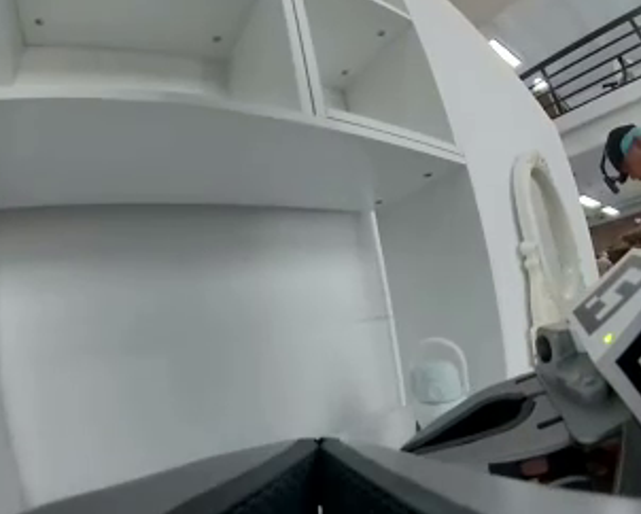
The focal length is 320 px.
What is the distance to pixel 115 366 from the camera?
40.2 cm

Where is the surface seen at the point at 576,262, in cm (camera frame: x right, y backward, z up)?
(120.7, -130.0, -0.4)

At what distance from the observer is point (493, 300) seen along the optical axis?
47.5cm

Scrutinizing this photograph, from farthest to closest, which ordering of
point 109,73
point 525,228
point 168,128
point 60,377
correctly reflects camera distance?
point 525,228 → point 109,73 → point 60,377 → point 168,128

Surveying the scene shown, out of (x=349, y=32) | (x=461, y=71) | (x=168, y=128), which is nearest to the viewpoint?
(x=168, y=128)

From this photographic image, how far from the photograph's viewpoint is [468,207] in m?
0.508

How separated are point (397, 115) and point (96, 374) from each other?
2.272 ft

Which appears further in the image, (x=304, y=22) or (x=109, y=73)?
(x=109, y=73)

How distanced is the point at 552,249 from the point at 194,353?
1.583m

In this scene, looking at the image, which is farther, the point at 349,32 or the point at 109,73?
the point at 349,32

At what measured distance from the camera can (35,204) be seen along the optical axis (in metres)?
0.371

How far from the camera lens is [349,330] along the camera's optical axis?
620 millimetres

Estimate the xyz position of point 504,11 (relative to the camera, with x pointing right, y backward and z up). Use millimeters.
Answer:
(2387, -3381, 3239)

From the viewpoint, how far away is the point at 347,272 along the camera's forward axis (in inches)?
25.54

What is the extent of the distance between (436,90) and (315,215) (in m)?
0.324

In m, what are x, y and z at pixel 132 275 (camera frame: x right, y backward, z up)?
(-0.286, -0.445, -0.024)

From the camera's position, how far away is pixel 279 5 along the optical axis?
0.393m

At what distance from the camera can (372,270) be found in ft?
2.247

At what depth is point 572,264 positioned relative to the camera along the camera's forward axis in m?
1.314

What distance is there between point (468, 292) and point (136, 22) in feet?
2.411

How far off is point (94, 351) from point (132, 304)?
8.9 centimetres

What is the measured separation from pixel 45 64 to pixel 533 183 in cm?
170.2

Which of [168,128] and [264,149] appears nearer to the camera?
[168,128]
